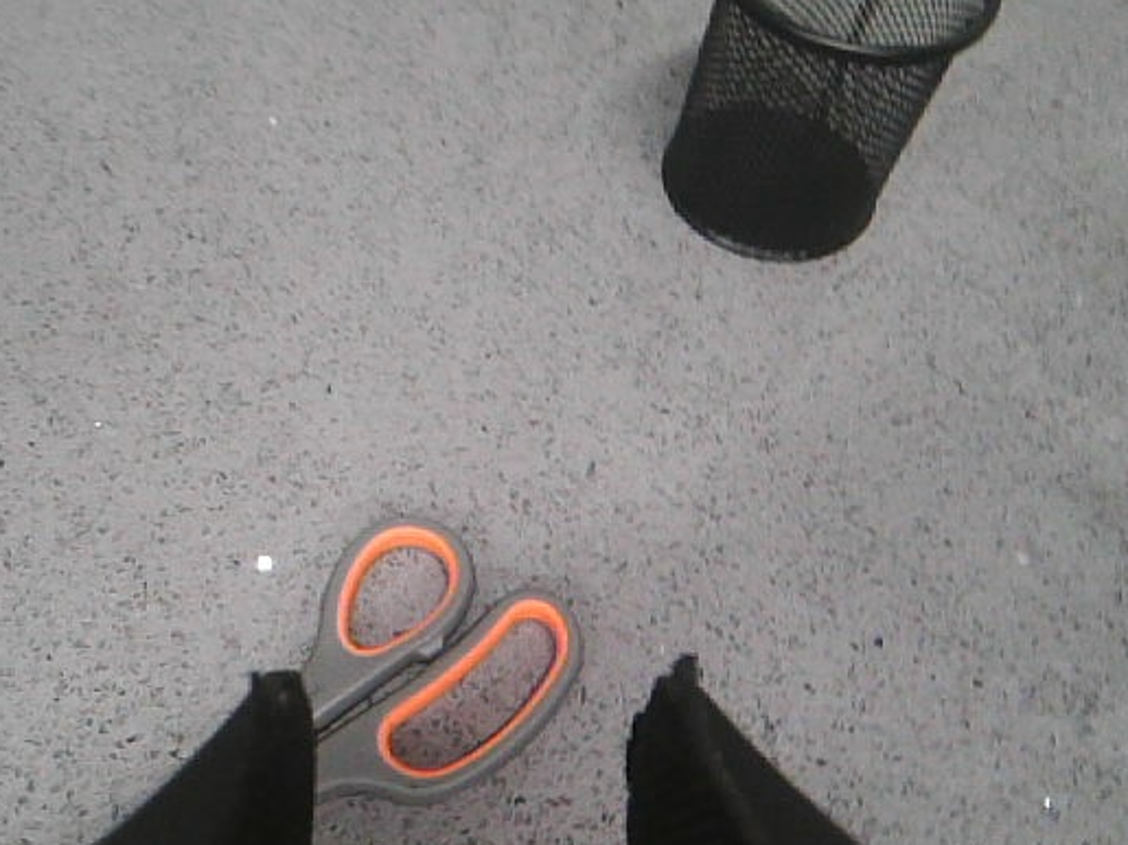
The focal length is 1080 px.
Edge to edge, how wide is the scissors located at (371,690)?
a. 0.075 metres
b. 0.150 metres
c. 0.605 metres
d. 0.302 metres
a.
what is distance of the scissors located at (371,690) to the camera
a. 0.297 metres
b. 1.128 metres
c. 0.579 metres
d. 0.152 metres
a.
